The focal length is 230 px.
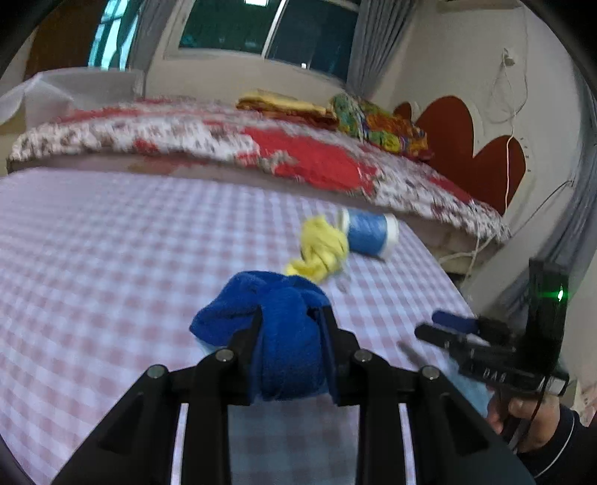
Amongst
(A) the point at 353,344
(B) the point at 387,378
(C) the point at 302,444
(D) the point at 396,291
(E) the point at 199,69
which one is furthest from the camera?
(E) the point at 199,69

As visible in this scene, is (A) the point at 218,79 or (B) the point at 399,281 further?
(A) the point at 218,79

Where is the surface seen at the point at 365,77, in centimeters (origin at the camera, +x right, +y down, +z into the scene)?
(64.4, -155.1, 146.9)

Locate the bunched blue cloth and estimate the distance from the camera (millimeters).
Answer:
(276, 320), 105 millimeters

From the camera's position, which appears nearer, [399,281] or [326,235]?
[326,235]

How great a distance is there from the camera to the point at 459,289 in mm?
931

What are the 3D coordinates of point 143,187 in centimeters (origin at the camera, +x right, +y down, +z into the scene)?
(-26.4, -11.9, 33.1)

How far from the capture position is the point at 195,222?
0.980 feet

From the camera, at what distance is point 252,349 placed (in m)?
0.082

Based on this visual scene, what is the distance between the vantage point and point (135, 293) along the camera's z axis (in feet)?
0.609

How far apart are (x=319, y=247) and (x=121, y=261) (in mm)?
233

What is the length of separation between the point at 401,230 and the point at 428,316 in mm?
245

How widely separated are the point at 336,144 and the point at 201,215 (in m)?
0.523

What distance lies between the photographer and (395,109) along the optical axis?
153.1cm

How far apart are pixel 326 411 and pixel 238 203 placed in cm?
32.5

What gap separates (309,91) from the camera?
1.609m

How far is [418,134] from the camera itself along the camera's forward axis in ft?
3.805

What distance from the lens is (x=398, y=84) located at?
1517mm
